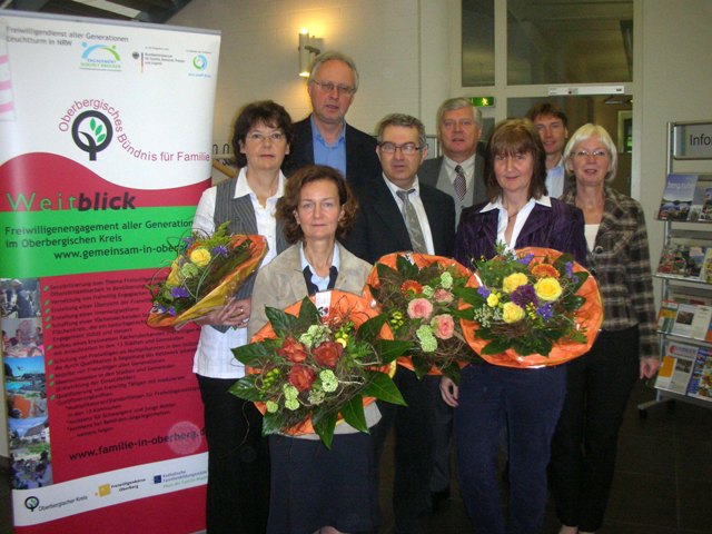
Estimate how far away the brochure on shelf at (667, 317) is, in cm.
490.6
